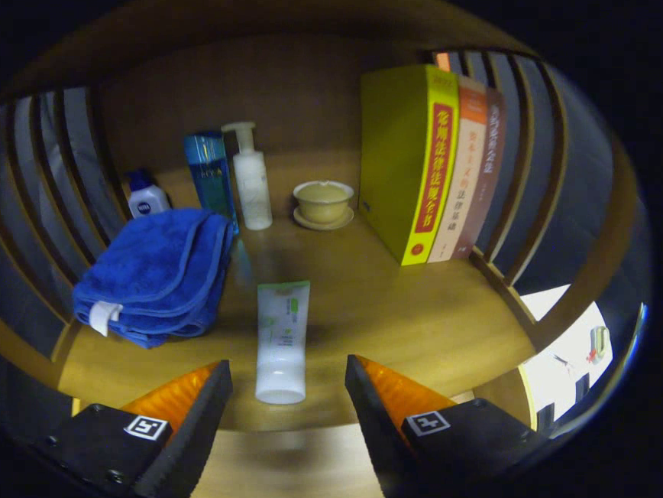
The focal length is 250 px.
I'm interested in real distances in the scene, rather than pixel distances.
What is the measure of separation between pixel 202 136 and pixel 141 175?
0.456ft

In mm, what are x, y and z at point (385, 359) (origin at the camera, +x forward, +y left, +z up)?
(193, -50, -106)

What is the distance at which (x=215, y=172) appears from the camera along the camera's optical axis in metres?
0.284

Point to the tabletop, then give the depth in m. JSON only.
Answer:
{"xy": [403, 310], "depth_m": 0.242}

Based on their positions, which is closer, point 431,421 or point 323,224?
point 431,421

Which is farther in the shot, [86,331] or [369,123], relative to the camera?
[369,123]

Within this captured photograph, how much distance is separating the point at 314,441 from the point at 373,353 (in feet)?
0.326

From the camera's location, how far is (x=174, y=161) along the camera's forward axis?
0.313 metres

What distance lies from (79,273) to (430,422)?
381 mm

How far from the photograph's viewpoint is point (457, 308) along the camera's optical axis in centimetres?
24.3

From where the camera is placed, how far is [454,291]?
0.266 metres

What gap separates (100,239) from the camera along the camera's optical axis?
0.249 meters

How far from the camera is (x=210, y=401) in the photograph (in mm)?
85

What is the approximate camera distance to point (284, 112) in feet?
1.017

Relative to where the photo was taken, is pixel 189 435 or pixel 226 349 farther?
pixel 226 349

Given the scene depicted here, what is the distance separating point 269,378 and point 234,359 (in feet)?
0.207

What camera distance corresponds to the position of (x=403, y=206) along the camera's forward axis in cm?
28.6

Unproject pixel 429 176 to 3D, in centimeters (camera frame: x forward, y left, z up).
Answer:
(23.6, -10.4, 8.6)
